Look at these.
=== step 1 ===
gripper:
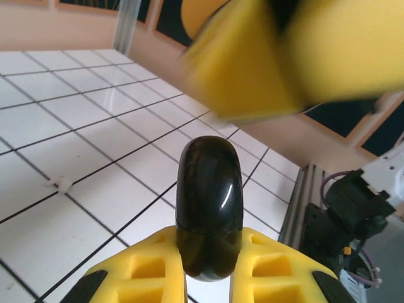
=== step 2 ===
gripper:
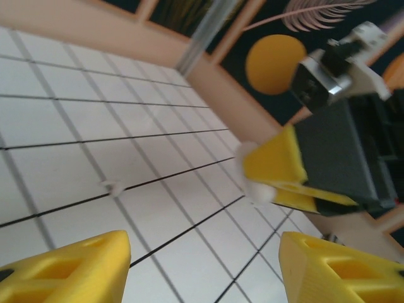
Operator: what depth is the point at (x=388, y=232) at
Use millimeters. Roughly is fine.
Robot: 644
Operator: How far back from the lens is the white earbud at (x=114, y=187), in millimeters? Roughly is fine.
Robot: 352
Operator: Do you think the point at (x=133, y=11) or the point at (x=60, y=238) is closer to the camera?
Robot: point at (x=60, y=238)
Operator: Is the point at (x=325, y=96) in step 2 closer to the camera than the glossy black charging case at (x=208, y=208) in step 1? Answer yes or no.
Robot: no
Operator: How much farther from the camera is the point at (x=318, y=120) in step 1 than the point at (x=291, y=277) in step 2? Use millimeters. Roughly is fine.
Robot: 601
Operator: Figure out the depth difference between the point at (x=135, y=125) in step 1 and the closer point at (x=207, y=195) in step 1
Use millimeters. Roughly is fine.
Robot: 456
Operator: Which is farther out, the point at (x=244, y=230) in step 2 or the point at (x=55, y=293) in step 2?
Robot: point at (x=244, y=230) in step 2
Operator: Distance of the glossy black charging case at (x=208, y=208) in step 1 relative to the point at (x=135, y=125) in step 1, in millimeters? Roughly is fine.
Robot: 484
